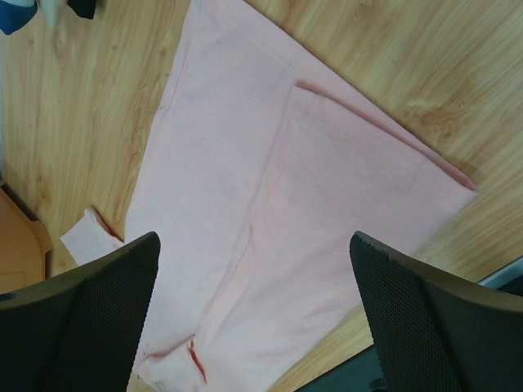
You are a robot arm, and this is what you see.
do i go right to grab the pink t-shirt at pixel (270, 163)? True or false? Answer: true
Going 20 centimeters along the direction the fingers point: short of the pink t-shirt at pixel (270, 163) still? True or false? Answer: false
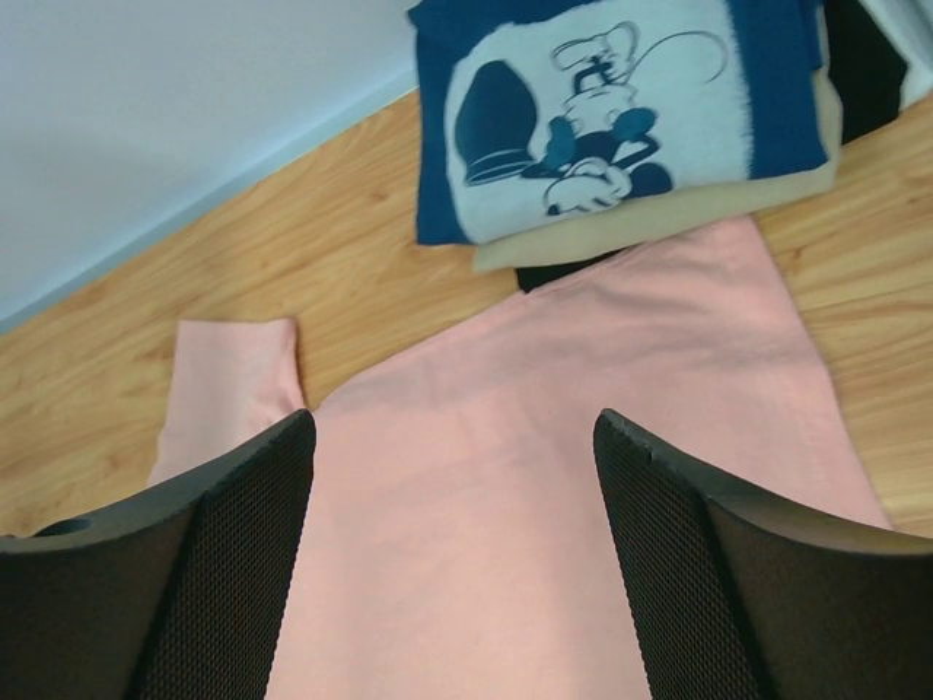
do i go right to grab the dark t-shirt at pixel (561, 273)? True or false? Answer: true
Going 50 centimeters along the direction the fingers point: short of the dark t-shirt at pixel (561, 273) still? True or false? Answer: false
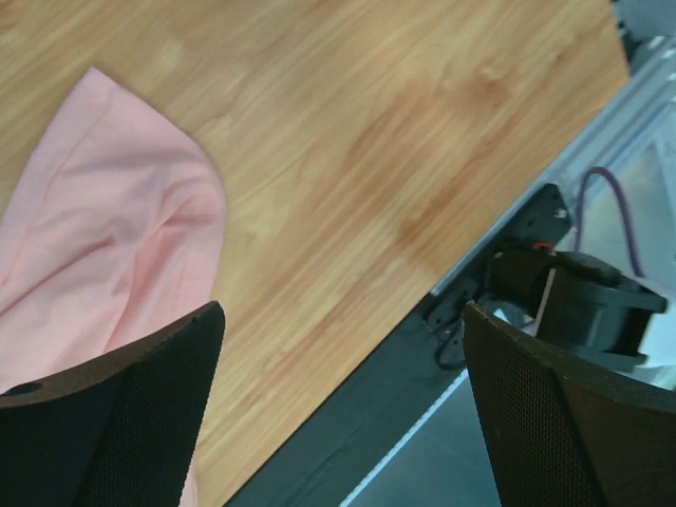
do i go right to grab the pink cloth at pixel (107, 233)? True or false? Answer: false
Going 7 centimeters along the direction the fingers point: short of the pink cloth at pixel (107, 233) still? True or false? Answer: true
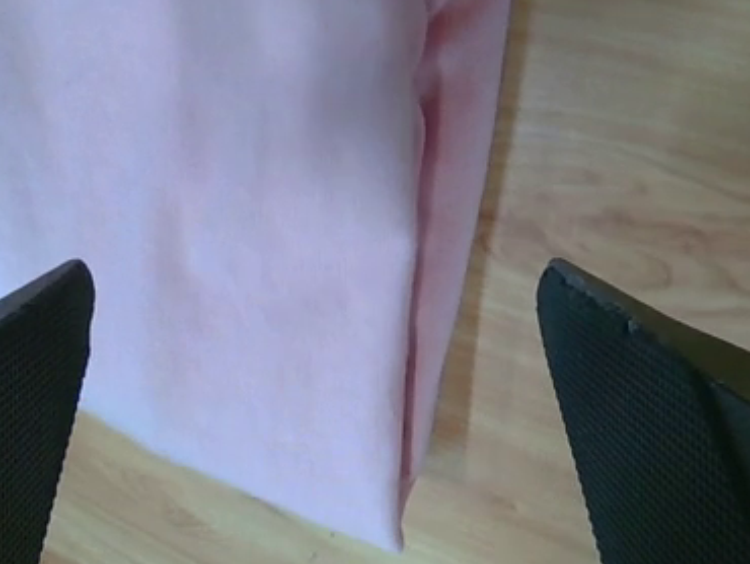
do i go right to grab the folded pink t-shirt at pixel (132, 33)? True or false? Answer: false
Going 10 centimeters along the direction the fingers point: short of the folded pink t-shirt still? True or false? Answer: false
